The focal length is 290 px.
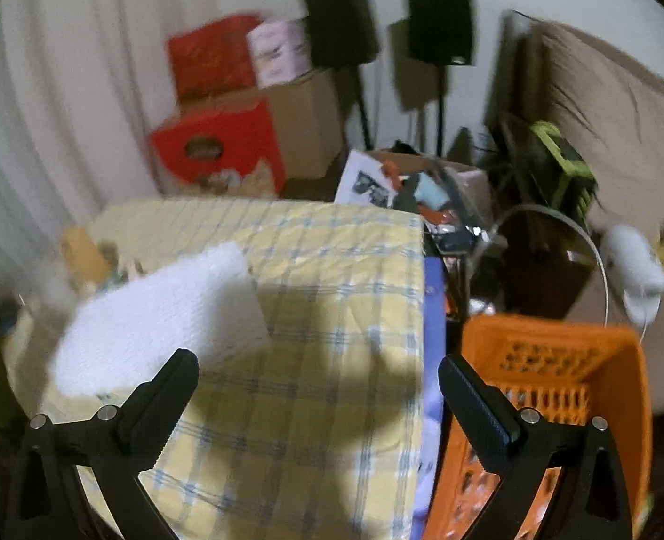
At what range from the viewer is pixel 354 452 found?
0.157 meters

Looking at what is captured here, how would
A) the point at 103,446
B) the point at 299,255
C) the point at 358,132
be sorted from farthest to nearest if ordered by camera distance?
the point at 358,132
the point at 299,255
the point at 103,446

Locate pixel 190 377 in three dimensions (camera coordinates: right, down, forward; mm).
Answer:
(-50, 38, 89)

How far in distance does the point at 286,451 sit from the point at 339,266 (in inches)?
6.54

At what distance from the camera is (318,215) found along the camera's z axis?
0.325 m

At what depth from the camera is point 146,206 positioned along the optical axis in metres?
0.407

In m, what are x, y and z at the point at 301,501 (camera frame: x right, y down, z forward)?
(-0.017, 0.143, 0.136)

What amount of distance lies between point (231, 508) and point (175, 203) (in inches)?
16.09

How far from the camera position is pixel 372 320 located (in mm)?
223

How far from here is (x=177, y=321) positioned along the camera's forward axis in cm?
19.4

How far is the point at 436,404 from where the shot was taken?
189 mm

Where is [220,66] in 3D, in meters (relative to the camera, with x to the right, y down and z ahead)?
(-0.264, -0.493, 0.535)

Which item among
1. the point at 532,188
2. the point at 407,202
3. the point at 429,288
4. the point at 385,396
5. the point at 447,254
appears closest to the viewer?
the point at 385,396

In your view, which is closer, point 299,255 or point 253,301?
point 253,301

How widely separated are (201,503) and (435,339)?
0.722 ft

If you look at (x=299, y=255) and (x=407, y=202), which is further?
(x=407, y=202)

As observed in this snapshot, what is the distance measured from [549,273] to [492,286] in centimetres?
14.1

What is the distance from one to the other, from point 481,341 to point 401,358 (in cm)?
10.3

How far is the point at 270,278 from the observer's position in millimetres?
270

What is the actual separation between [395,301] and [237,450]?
0.167 meters

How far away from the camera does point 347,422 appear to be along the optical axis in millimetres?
174

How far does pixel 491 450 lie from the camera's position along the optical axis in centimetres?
6.1

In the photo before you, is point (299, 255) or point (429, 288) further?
point (299, 255)
